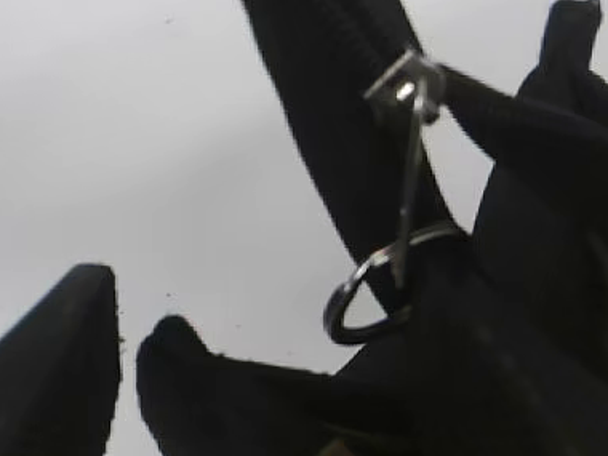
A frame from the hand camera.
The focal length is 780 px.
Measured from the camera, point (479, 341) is 9.4 cm away.
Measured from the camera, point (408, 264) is 11.7 cm away.
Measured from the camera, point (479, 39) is 37.5 cm away.
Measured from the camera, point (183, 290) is 34.1 cm away.
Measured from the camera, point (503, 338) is 9.5 cm away.
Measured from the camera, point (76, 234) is 35.8 cm away.
